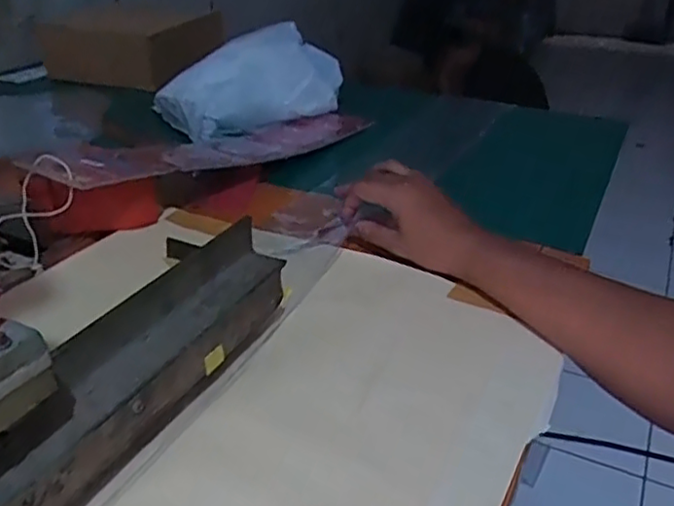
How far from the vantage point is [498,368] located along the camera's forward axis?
50.0 cm

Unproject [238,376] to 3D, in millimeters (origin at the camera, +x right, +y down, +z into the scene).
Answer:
(-74, 92, 480)

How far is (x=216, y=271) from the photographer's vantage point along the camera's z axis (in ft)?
1.641

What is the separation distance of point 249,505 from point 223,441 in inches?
1.97

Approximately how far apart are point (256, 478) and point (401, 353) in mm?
160

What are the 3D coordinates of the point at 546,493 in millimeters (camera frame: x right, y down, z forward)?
(457, 526, 1397)

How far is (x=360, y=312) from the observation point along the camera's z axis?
55.9 cm

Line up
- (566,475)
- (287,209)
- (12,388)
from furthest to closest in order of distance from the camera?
(566,475)
(287,209)
(12,388)

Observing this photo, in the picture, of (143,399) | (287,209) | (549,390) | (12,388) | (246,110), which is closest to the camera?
(12,388)

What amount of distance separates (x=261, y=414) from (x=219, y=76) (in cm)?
64.9

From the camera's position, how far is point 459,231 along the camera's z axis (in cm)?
58.9

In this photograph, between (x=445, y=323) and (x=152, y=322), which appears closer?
(x=152, y=322)

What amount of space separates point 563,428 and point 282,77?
107.9cm

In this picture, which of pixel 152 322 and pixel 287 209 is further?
pixel 287 209

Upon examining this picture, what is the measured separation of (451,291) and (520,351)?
97mm

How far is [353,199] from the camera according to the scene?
2.134 ft

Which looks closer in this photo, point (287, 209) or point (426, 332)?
point (426, 332)

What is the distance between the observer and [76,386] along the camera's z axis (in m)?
0.382

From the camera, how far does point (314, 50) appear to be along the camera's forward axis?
3.434 ft

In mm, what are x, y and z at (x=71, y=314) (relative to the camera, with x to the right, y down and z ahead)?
(-225, 52, 541)

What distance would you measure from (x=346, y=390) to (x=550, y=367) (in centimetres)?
16.8

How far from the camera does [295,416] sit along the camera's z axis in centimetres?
44.5

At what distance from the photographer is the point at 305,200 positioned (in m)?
0.766
